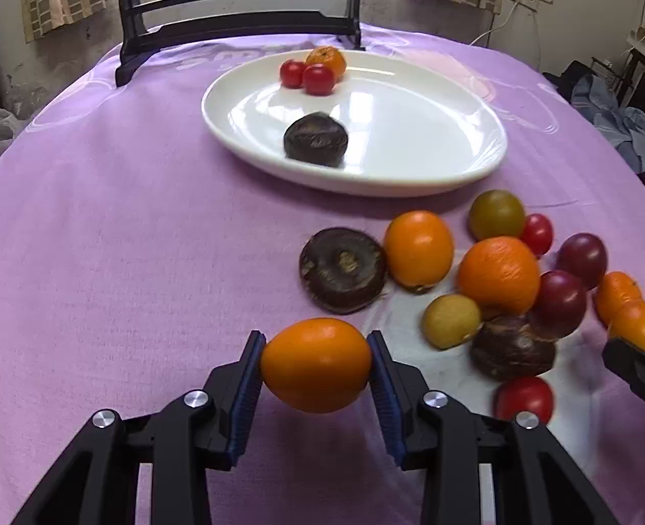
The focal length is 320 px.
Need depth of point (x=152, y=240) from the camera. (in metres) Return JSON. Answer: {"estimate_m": 0.167}
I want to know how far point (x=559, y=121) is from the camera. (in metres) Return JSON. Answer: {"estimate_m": 0.332}
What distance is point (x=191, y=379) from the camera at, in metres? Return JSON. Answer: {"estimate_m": 0.125}
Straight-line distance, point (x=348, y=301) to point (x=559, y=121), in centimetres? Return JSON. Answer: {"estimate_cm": 45.0}
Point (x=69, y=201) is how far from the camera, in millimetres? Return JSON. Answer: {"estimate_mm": 180}
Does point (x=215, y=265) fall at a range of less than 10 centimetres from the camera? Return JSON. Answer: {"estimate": false}
